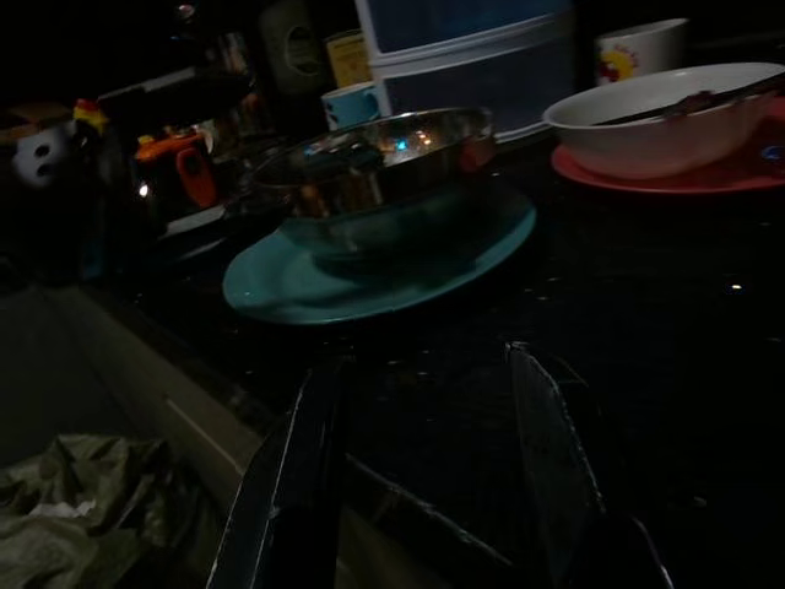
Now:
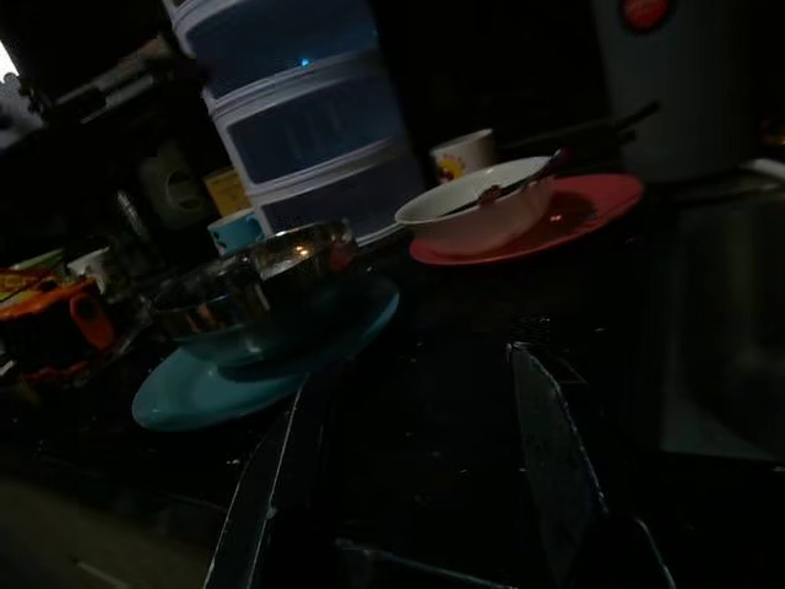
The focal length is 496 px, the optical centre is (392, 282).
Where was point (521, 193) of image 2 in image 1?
[731, 108]
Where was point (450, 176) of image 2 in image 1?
[615, 74]
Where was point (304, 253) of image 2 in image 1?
[428, 143]
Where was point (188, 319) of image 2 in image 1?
[289, 199]
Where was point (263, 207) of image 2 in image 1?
[385, 82]
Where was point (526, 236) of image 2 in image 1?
[710, 167]
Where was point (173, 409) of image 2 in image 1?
[261, 292]
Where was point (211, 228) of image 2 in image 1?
[325, 99]
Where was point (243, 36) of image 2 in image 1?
out of view
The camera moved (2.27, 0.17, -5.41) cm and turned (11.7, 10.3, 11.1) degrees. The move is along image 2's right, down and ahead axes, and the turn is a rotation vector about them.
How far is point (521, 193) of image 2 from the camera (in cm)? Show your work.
In image 1: (731, 108)
Lens distortion: small
With the camera's turn undone = (731, 108) rotated by (-11.7, -10.3, -11.1) degrees = (576, 181)
Shift in x = 576 - 521 = 55 px
Pixels from centre = 576 - 392 = 184 px
Depth = (focal length × move right - pixels from centre × move ahead) / shift = (496 × 2.27 - 184 × (-5.41)) / 55 = (1125.92 - (-995.44)) / 55 = 2121.36 / 55 = 38.6 cm
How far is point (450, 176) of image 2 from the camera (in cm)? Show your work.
In image 1: (615, 74)
Lens distortion: small
With the camera's turn undone = (615, 74) rotated by (-11.7, -10.3, -11.1) degrees = (475, 167)
Shift in x = 475 - 450 = 25 px
Pixels from centre = 475 - 392 = 83 px
Depth = (focal length × move right - pixels from centre × move ahead) / shift = (496 × 2.27 - 83 × (-5.41)) / 25 = (1125.92 - (-449.03)) / 25 = 1574.95 / 25 = 63.0 cm
